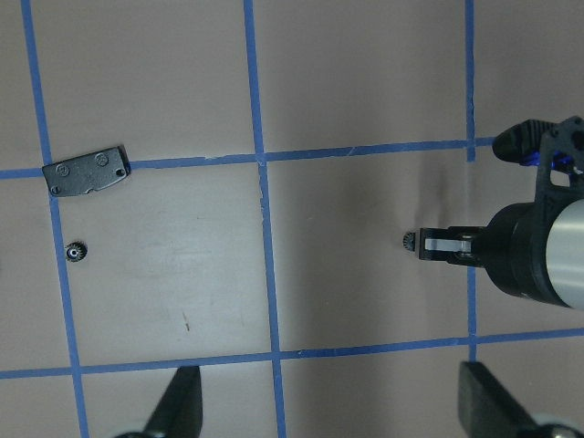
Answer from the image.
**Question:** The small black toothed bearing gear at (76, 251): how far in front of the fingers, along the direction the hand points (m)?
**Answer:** 0.32 metres

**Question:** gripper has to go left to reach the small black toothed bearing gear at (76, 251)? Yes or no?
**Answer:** yes

